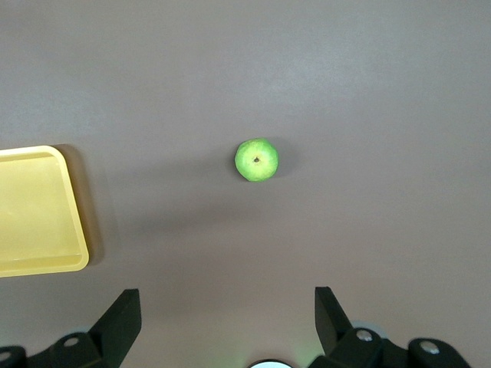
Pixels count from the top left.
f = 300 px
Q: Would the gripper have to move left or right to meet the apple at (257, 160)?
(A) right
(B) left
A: (A)
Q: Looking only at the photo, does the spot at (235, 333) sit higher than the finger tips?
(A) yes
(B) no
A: (B)
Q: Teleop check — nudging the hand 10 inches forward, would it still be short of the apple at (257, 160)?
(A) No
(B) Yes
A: (B)
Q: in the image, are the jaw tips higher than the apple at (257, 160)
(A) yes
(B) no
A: (B)
